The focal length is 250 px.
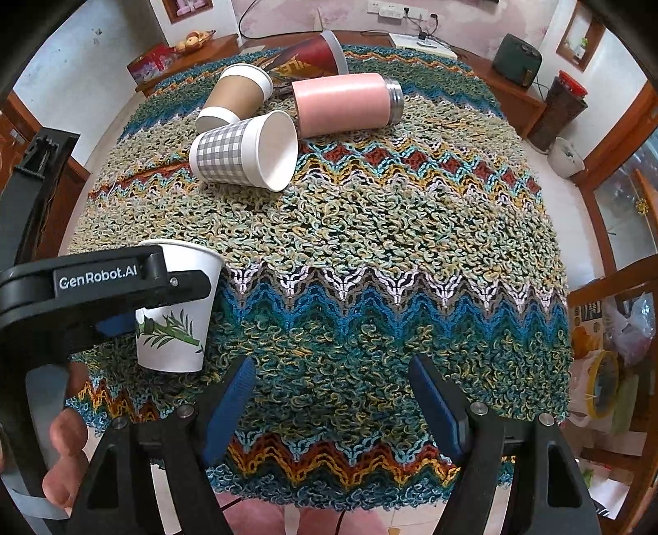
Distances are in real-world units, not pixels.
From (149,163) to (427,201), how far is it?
0.346m

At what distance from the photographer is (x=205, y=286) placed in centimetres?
14.1

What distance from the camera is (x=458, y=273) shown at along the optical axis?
194 millimetres

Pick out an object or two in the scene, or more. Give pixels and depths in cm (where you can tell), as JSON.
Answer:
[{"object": "dark red cup", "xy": [317, 56]}, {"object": "grey checked cup", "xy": [243, 154], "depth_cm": 16.5}, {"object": "knitted cloth", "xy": [370, 247], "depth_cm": 20.1}, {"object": "pink metal tumbler", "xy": [346, 103], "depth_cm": 18.7}, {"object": "brown cup", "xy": [235, 97], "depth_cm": 19.3}]

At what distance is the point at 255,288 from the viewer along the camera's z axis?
0.653 ft

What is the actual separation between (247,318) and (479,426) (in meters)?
0.175

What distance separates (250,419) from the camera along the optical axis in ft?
0.567

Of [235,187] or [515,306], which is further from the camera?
[235,187]

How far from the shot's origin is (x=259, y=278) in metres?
0.201

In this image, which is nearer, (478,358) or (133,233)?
(478,358)

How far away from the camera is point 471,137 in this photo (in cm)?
23.4

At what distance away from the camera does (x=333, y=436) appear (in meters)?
0.169

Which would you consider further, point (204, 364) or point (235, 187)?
point (235, 187)

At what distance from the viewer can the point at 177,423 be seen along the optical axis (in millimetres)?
65

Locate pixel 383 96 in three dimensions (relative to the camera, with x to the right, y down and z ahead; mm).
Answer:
(47, -182, 185)

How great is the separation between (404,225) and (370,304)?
0.247 feet

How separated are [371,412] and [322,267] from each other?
0.119 meters

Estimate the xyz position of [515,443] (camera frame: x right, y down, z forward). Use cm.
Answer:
(6.1, 5.1, 5.7)
